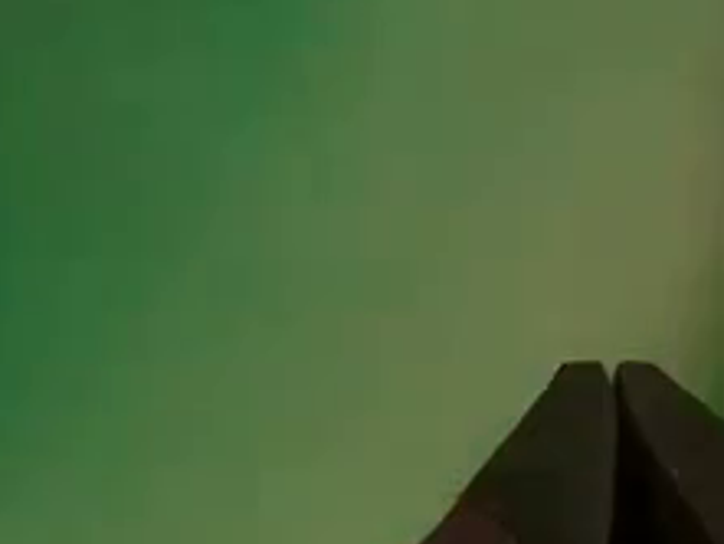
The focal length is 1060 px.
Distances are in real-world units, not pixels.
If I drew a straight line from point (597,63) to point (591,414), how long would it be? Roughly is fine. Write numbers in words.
Twelve centimetres

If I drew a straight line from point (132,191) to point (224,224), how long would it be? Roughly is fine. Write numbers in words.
Two centimetres

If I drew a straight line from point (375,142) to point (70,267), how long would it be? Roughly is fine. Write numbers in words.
Seven centimetres

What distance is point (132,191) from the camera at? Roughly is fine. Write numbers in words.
Twenty-two centimetres

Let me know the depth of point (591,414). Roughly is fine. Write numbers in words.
Nine centimetres

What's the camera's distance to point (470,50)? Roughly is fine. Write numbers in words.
Twenty centimetres

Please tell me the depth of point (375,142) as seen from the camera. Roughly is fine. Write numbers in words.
Twenty-one centimetres

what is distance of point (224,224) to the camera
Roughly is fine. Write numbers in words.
Twenty-one centimetres

